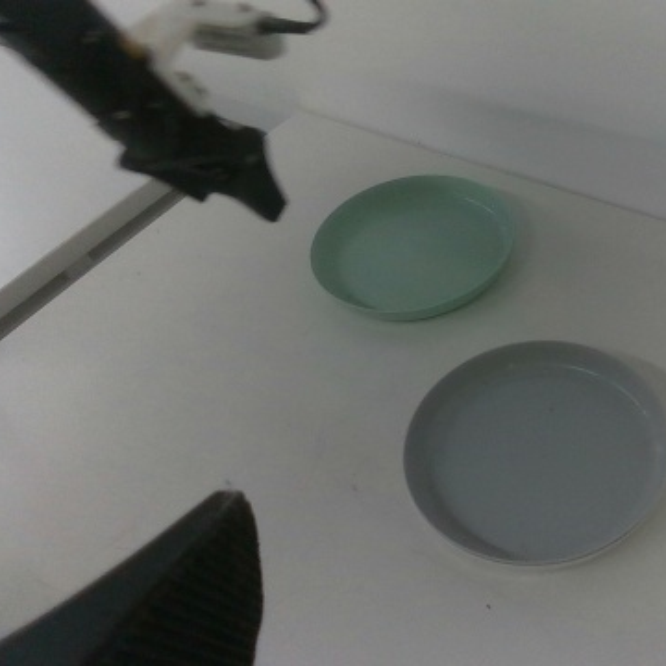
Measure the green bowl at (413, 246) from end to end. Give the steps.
True span ~ 18.0 cm
Edges: (311, 247), (511, 247)
Span in the image = 511 - 311 = 200 px
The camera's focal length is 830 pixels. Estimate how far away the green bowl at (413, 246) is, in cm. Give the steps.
Distance from the camera = focal length * true span / span in the image = 830 * 18.0 / 200 = 74.7 cm
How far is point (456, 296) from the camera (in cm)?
69.6
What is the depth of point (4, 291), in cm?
78.4
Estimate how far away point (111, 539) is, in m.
0.58
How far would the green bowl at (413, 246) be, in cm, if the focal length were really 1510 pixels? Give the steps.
Distance from the camera = focal length * true span / span in the image = 1510 * 18.0 / 200 = 135.9 cm
